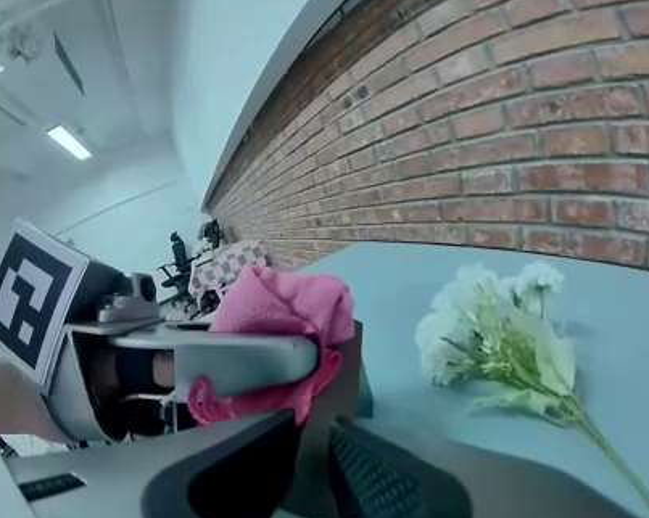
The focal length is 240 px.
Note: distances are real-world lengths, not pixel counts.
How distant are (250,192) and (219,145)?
0.39 m

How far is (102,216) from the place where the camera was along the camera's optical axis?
3174mm

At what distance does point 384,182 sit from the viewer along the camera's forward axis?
2.189 ft

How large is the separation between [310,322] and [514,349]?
0.17 metres

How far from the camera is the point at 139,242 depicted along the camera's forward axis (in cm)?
348.5

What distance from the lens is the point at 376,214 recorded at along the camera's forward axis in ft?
2.45

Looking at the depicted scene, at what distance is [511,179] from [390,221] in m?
0.35

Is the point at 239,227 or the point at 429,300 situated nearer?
the point at 429,300

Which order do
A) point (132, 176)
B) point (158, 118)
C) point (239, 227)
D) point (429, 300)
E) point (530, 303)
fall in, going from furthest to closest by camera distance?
1. point (132, 176)
2. point (158, 118)
3. point (239, 227)
4. point (429, 300)
5. point (530, 303)

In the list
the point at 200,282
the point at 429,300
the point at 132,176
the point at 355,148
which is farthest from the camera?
the point at 132,176

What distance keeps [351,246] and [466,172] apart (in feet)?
1.45

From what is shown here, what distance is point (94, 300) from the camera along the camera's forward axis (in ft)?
0.33

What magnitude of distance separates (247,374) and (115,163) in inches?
195.49

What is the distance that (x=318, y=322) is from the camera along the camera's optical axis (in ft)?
0.43

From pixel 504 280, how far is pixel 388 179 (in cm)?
49.6

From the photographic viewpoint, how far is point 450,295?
202 millimetres

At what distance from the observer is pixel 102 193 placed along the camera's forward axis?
10.330 ft

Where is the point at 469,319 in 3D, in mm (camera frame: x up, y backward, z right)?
(-53, -198, 133)

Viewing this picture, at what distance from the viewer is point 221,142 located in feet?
4.44

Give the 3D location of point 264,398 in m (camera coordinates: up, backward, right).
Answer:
(-0.069, -0.106, -0.030)

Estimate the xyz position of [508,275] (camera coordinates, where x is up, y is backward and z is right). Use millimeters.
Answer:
(-21, -356, 312)

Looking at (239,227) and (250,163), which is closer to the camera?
(250,163)

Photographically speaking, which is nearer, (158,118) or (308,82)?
(308,82)
